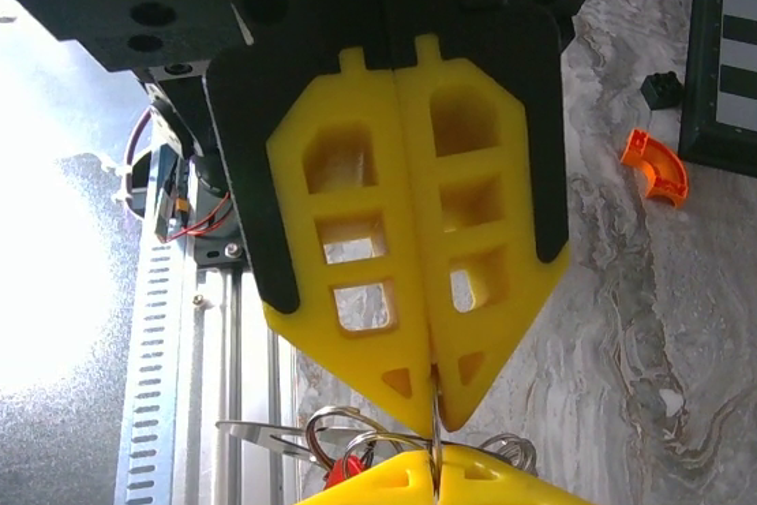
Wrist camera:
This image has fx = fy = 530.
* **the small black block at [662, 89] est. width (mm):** 40
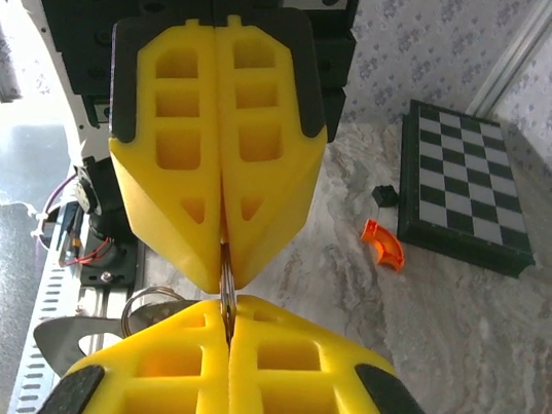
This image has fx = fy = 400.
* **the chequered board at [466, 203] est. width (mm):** 195
